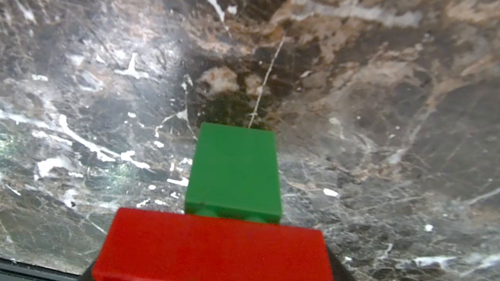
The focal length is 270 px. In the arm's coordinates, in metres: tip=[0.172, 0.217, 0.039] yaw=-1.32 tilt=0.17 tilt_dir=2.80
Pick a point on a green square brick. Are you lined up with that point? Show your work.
Green square brick: at (232, 189)
Spot straight below the gripper: (216, 260)
Offset right in the image ≈ 0.005 m
Offset up in the image ≈ 0.023 m
Image right, in the arm's axes = (cos(yaw), sin(yaw)) = (cos(-1.32), sin(-1.32)) = (0.248, -0.969)
Image up, in the arm's axes = (-sin(yaw), cos(yaw)) = (0.969, 0.248)
Move = offset right * image right + offset up * image up = 0.005 * (0.248, -0.969) + 0.023 * (0.969, 0.248) = (0.024, 0.001) m
Target = tip + move = (0.172, 0.217) + (0.024, 0.001) = (0.196, 0.218) m
Length of the move = sqrt(0.024^2 + 0.001^2) = 0.024 m
Lined up (within 0.02 m)? 0.024 >= 0.02, so no
